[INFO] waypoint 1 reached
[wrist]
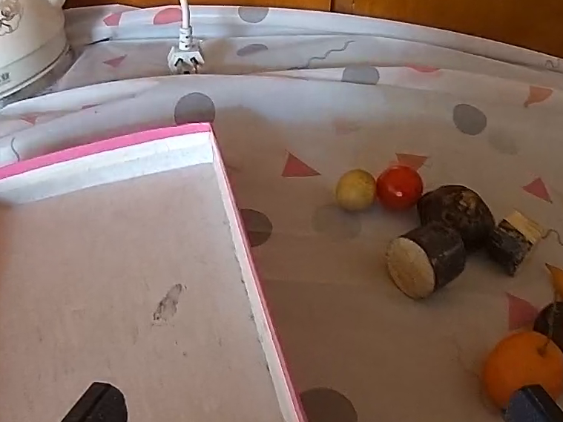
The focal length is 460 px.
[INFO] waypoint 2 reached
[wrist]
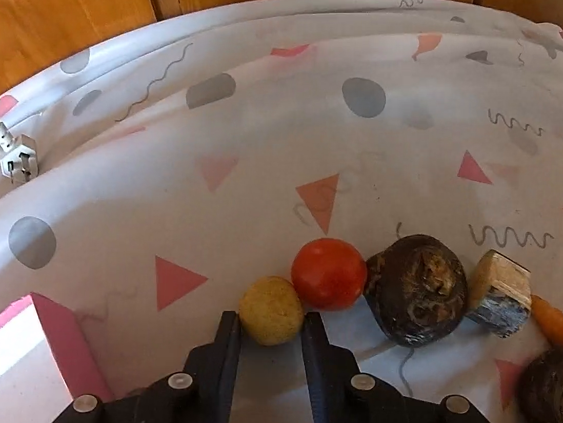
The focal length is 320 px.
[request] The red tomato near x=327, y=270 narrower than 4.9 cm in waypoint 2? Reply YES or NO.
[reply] YES
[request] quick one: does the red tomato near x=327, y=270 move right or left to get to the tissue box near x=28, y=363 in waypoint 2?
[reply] left
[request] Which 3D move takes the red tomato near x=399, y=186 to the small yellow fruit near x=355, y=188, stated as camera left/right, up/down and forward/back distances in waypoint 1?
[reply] 2.8 cm to the left; 0.2 cm down; 0.5 cm back
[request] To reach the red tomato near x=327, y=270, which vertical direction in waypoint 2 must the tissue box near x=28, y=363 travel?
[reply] up
